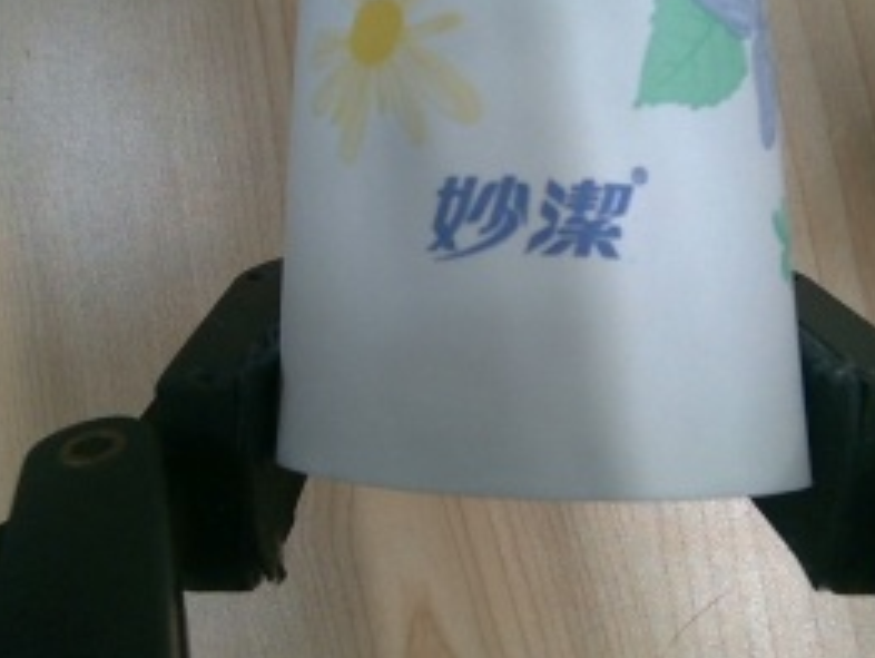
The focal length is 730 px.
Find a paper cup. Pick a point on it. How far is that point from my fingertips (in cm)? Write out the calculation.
Where the fingertips would meet: at (507, 305), depth: about 11.2 cm
Paper cup: at (542, 342), depth: about 6.1 cm
Ahead = object depth - fingertip depth = 6.1 - 11.2 = -5.1 cm
Right of the fingertips: about -0.1 cm
Down from the fingertips: about 0.0 cm
Total distance = sqrt(ahead^2 + right^2 + down^2) = sqrt((-5.1)^2 + (-0.1)^2 + 0.0^2) = 5.1 cm
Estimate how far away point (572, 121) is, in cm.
6.1
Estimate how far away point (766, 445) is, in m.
0.07
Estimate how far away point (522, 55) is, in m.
0.06
